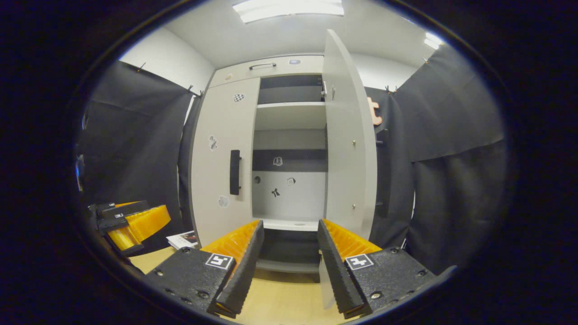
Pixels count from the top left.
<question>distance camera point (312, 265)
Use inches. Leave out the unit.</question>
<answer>17.9</answer>
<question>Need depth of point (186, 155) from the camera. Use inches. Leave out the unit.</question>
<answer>42.6</answer>
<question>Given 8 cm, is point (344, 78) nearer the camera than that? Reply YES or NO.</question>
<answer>NO</answer>
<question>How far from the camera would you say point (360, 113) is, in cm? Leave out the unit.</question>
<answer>15.6</answer>
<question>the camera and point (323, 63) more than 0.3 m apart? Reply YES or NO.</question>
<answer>YES</answer>
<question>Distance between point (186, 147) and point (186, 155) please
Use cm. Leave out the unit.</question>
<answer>8.3</answer>
